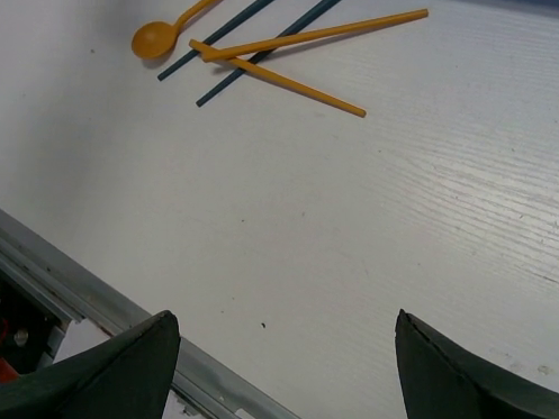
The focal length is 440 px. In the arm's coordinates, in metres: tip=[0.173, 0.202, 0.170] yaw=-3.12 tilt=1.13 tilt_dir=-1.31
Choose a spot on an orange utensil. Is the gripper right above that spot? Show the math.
Orange utensil: pixel (403, 18)
Going straight down, the gripper lands at: (405, 338)
Error right in the picture ~ 0.011 m
Error up in the picture ~ 0.228 m
Picture right, in the arm's axes = (cos(yaw), sin(yaw)) = (cos(-3.12), sin(-3.12)) = (-1.000, -0.022)
Picture up, in the arm's axes = (-sin(yaw), cos(yaw)) = (0.022, -1.000)
Move = error right * picture right + error up * picture up = 0.011 * (-1.000, -0.022) + 0.228 * (0.022, -1.000) = (-0.006, -0.228) m
Goal = tip + move = (0.173, 0.202) + (-0.006, -0.228) = (0.167, -0.026) m
Distance to move = sqrt((-0.006)**2 + (-0.228)**2) = 0.228 m
Lined up (within 0.02 m)? 0.228 >= 0.02, so no
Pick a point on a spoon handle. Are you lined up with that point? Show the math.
Spoon handle: pixel (181, 24)
Going straight down, the gripper lands at: (405, 338)
Error right in the picture ~ -0.198 m
Error up in the picture ~ 0.297 m
Picture right, in the arm's axes = (cos(yaw), sin(yaw)) = (cos(-3.12), sin(-3.12)) = (-1.000, -0.022)
Picture up, in the arm's axes = (-sin(yaw), cos(yaw)) = (0.022, -1.000)
Move = error right * picture right + error up * picture up = -0.198 * (-1.000, -0.022) + 0.297 * (0.022, -1.000) = (0.205, -0.293) m
Goal = tip + move = (0.173, 0.202) + (0.205, -0.293) = (0.378, -0.091) m
Distance to move = sqrt(0.205**2 + (-0.293)**2) = 0.358 m
Lined up (within 0.02 m)? 0.358 >= 0.02, so no
